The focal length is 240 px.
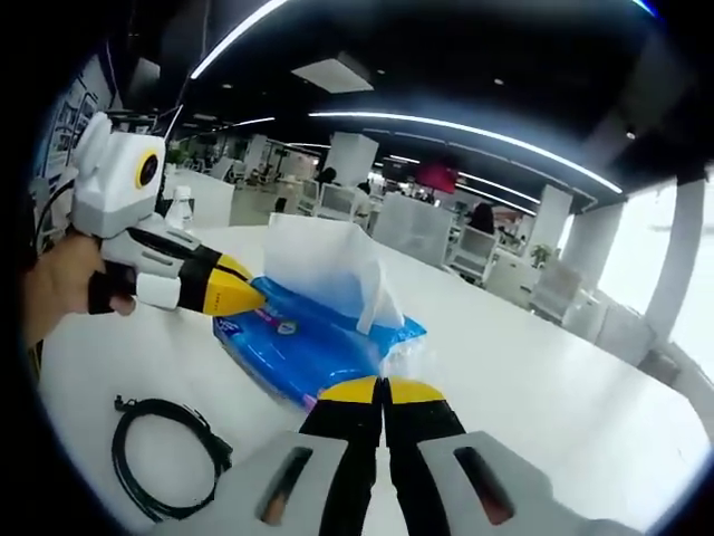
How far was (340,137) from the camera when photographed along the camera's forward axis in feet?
14.32

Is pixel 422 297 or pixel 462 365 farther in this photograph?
pixel 422 297

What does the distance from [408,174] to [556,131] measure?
2.50 meters

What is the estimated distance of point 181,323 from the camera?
0.824 feet

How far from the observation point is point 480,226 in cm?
243.0

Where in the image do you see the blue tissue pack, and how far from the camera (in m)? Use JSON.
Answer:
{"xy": [318, 346], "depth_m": 0.137}

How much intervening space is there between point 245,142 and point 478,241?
566.5cm

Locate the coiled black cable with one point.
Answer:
(162, 456)

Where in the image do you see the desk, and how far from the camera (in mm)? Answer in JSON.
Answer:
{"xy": [536, 391], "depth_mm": 331}

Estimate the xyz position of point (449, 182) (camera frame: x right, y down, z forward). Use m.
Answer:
(1.030, -1.291, 3.141)

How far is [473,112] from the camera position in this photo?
277.9cm

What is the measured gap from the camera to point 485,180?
464.2cm

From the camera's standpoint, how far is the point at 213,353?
0.770ft

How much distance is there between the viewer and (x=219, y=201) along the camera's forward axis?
1636 millimetres

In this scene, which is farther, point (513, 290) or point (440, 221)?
point (513, 290)

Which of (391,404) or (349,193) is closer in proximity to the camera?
(391,404)

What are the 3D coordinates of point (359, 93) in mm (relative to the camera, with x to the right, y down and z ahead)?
(-291, -2975, 3122)

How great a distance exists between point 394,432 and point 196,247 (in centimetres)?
17.8

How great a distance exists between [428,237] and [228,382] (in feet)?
4.45

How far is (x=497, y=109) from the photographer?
2.48 m
